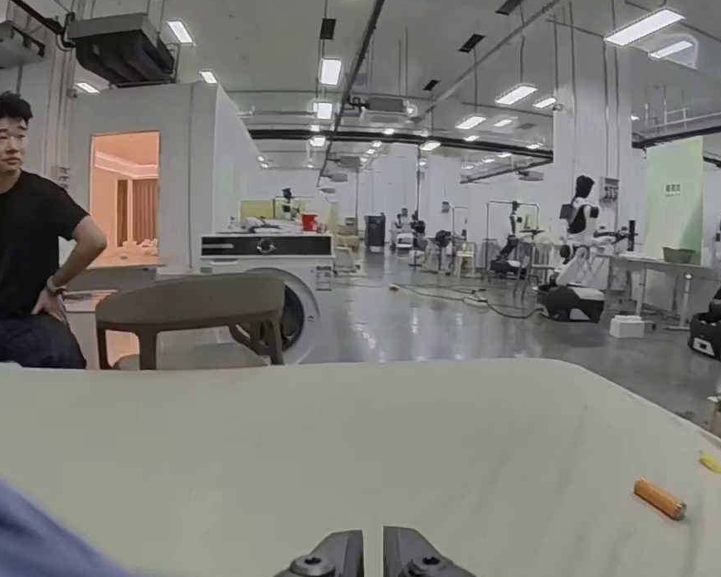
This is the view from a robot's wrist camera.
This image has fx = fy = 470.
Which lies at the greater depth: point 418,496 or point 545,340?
point 545,340
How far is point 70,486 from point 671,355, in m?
4.09
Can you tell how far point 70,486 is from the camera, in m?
0.47
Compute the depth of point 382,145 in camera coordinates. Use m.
7.89
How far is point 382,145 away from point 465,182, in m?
1.55
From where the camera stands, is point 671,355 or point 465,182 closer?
point 671,355
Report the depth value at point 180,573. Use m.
0.35
